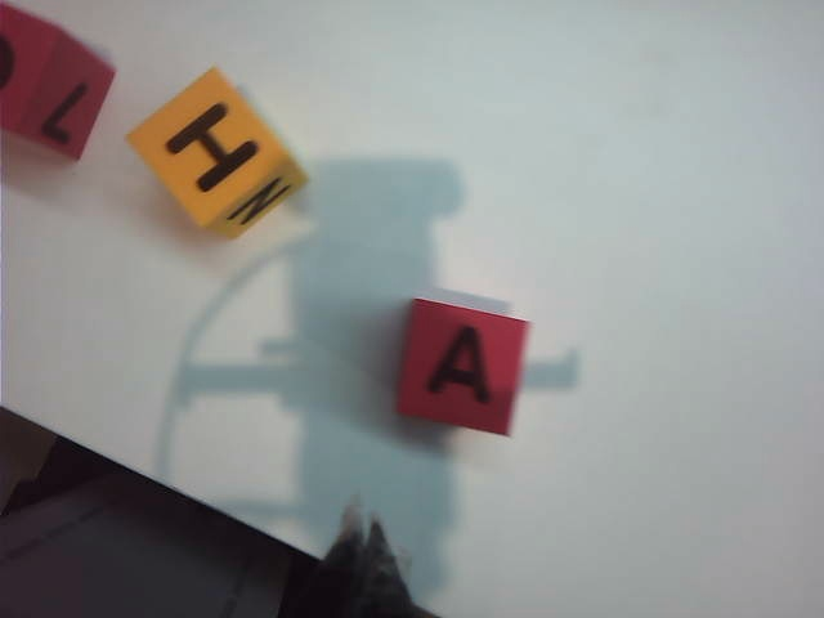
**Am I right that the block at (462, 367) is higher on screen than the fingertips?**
Yes.

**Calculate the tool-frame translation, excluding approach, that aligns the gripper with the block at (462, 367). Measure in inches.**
It's 1.0 inches right and 2.8 inches down.

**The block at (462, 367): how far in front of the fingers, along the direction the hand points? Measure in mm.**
Around 140 millimeters forward.

